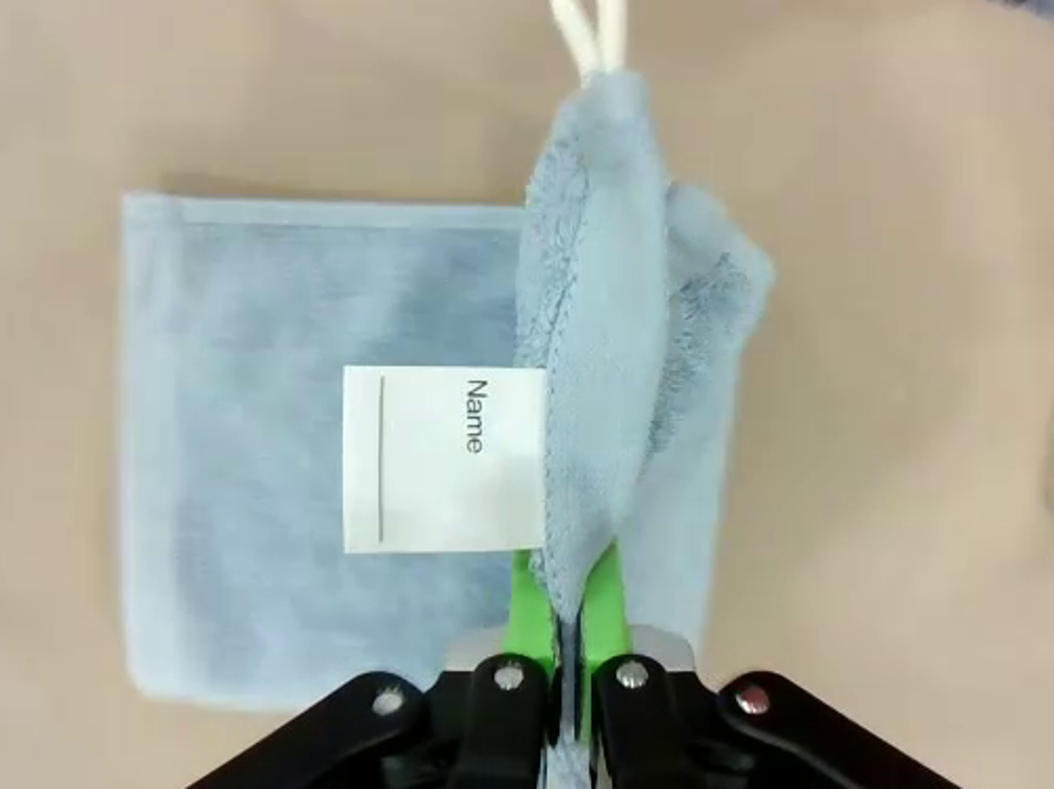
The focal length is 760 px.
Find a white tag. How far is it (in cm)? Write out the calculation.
Location: (444, 442)
Endpoints: (343, 459), (541, 459)
Size in pixels = 541 - 343 = 198 px
Physical size ≈ 3.4 cm
Distance = focal length * physical size / size in pixels = 760 * 3.4 / 198 = 13.1 cm
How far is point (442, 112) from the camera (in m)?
0.239
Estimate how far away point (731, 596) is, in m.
0.273
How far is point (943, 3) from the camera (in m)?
0.254
